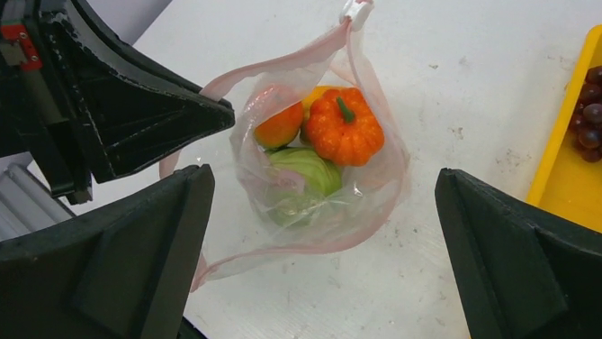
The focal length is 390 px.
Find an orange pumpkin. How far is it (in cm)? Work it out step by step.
Position in the image: (343, 130)
Edges: (322, 95), (363, 164)
Span in the image = sqrt((363 - 322)**2 + (164 - 95)**2) = 80 px
True span ~ 7.9 cm
Distance = focal length * true span / span in the image = 390 * 7.9 / 80 = 38.5 cm
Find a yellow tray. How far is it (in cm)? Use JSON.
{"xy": [597, 194], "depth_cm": 40.5}
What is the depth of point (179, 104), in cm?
22.0
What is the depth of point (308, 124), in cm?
39.1
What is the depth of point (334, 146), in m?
0.378
